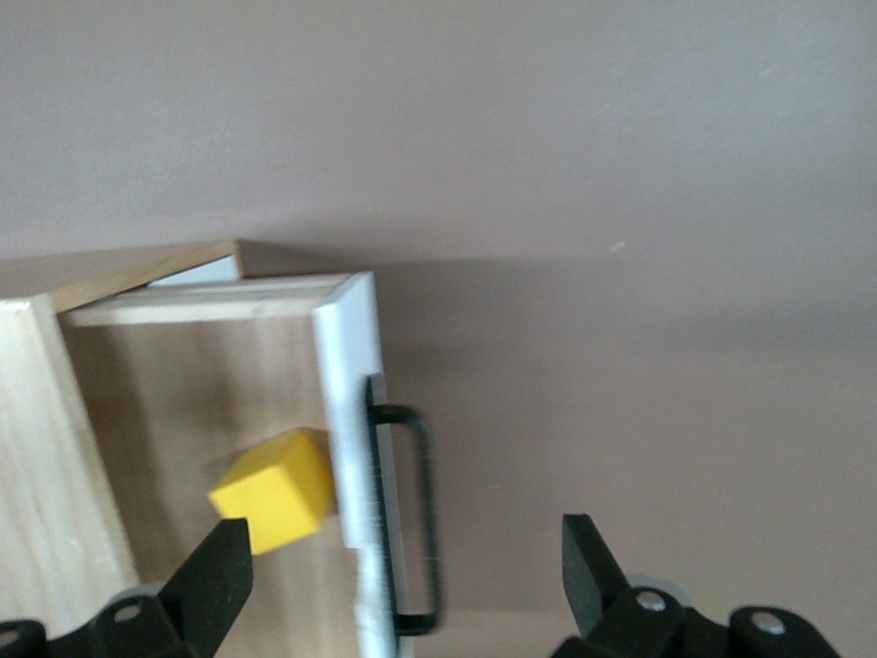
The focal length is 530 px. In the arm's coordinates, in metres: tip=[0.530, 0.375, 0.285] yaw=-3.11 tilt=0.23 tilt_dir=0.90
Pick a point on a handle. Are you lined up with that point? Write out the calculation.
Handle: at (381, 414)
Spot straight below the gripper: (477, 302)
Gap right in the picture ≈ -0.041 m
Gap up in the picture ≈ -0.025 m
Picture right, in the arm's axes = (cos(yaw), sin(yaw)) = (cos(-3.11), sin(-3.11)) = (-1.000, -0.032)
Picture up, in the arm's axes = (-sin(yaw), cos(yaw)) = (0.032, -1.000)
Move = gap right · picture right + gap up · picture up = -0.041 · (-1.000, -0.032) + (-0.025) · (0.032, -1.000) = (0.040, 0.026) m
New position = tip + move = (0.530, 0.375) + (0.040, 0.026) = (0.570, 0.401) m
Distance to move = √(0.040² + 0.026²) = 0.048 m
Lined up (within 0.02 m)? 0.048 ≥ 0.02, so no
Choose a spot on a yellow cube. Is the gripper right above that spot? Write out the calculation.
Yellow cube: at (278, 487)
Spot straight below the gripper: (477, 302)
Gap right in the picture ≈ -0.104 m
Gap up in the picture ≈ -0.073 m
Picture right, in the arm's axes = (cos(yaw), sin(yaw)) = (cos(-3.11), sin(-3.11)) = (-1.000, -0.032)
Picture up, in the arm's axes = (-sin(yaw), cos(yaw)) = (0.032, -1.000)
Move = gap right · picture right + gap up · picture up = -0.104 · (-1.000, -0.032) + (-0.073) · (0.032, -1.000) = (0.102, 0.076) m
New position = tip + move = (0.530, 0.375) + (0.102, 0.076) = (0.632, 0.451) m
Distance to move = √(0.102² + 0.076²) = 0.127 m
Lined up (within 0.02 m)? 0.127 ≥ 0.02, so no
